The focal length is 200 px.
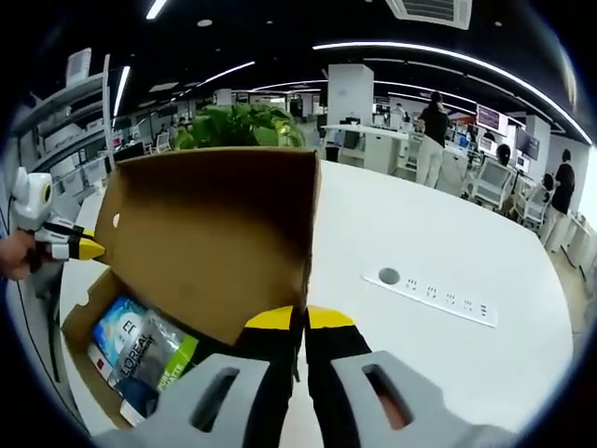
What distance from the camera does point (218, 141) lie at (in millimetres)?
405

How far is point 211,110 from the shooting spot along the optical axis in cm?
36.5

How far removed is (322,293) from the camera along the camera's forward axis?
0.290m

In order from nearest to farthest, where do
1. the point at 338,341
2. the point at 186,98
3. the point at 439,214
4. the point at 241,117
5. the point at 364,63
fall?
the point at 338,341
the point at 241,117
the point at 439,214
the point at 364,63
the point at 186,98

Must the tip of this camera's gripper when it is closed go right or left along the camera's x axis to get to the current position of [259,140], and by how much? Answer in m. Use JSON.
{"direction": "left", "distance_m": 0.099}

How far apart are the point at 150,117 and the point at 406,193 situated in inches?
257.90

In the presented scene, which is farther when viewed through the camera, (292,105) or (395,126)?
(292,105)

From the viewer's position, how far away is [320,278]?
317 mm

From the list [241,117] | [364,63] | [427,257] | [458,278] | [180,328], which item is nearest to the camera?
[180,328]

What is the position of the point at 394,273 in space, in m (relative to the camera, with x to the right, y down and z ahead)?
(0.171, 0.094, 0.318)

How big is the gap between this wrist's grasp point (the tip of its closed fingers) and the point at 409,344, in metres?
0.193

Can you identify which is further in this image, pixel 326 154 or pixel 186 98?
pixel 186 98

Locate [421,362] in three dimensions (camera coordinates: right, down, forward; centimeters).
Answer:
(16.0, 18.7, 17.0)

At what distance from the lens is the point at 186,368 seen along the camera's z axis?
0.117m

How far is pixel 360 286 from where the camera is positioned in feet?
0.978

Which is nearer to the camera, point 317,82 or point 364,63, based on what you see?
point 364,63

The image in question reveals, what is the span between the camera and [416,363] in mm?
171

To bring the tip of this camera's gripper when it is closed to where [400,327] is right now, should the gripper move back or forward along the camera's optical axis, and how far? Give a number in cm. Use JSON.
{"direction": "forward", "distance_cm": 9.7}

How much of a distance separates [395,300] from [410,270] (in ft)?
0.276

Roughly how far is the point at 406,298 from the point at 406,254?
4.55 inches

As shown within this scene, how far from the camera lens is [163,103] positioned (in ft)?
13.300

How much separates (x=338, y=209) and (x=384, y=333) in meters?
0.350

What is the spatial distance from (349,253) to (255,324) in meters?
0.306

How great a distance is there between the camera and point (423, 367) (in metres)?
0.163

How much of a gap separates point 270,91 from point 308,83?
117.0 cm

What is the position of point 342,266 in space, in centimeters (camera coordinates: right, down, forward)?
(7.7, 8.2, 33.9)

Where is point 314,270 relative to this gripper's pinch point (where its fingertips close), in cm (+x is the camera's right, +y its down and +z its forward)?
(1.5, 3.1, 20.6)
